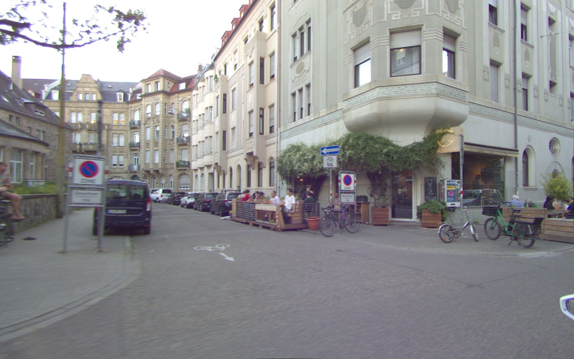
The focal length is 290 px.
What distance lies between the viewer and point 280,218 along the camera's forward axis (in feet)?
36.3

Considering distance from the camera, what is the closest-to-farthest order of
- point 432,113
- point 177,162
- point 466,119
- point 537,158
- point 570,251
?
1. point 570,251
2. point 432,113
3. point 466,119
4. point 537,158
5. point 177,162

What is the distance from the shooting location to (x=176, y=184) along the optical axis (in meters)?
46.1

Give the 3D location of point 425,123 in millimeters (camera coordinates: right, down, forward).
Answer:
(5195, -2145, 11245)

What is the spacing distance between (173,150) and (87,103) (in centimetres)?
1968

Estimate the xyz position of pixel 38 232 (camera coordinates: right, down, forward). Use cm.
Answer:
(-733, 144, 861)

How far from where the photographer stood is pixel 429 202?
36.4 feet

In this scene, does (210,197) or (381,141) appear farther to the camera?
(210,197)

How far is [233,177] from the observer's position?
27718 millimetres

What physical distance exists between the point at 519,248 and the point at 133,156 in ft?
184

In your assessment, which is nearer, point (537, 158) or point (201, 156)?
point (537, 158)

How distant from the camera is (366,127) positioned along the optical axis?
40.3ft

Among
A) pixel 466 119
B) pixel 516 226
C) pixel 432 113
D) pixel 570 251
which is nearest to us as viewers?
pixel 570 251

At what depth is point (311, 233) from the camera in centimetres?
982

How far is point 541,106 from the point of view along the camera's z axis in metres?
16.7

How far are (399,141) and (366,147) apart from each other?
146 centimetres

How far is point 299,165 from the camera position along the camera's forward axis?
14338 mm

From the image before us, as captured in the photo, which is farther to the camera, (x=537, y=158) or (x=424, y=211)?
(x=537, y=158)

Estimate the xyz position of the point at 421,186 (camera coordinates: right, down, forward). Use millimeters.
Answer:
(5301, 181, 11843)

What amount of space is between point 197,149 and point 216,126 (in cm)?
1008

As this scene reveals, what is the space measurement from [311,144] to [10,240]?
1154 cm

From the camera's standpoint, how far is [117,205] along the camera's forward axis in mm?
9339

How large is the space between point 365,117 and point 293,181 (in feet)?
25.6
